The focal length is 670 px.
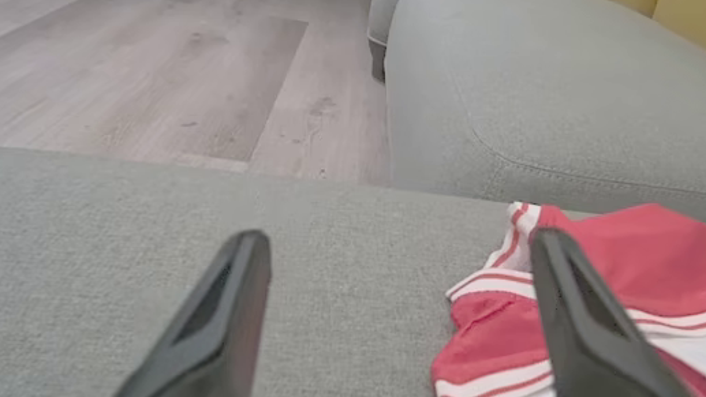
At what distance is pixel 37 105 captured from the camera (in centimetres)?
139.1

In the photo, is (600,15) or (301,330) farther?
(600,15)

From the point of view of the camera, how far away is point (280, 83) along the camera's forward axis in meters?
1.73

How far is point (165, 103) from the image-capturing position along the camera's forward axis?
1.50 m

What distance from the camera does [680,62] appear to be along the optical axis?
0.95m

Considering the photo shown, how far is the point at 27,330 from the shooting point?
26.9 centimetres

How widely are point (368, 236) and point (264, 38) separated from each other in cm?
178.6

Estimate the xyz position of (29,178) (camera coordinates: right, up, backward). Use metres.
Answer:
(-0.186, 0.012, -0.396)

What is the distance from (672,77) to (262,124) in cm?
86.7

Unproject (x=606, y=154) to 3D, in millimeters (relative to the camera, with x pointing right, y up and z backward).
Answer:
(250, 42, -640)

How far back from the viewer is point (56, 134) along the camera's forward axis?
1289mm

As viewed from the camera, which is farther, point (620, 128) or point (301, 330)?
point (620, 128)

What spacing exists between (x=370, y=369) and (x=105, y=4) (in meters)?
2.15

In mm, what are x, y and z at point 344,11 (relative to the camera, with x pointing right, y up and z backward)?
(-27, 714, -2558)

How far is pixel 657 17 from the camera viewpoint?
155.3 centimetres

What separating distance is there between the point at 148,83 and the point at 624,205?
4.092 feet

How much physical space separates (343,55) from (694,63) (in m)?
1.21

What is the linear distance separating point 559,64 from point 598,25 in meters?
0.35

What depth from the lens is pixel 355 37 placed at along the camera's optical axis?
224.6 cm

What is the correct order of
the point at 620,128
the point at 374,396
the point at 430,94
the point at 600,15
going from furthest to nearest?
the point at 600,15 → the point at 430,94 → the point at 620,128 → the point at 374,396

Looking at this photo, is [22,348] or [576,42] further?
[576,42]

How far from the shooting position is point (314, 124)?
150.7 cm

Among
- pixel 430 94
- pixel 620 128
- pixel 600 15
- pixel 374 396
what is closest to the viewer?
pixel 374 396
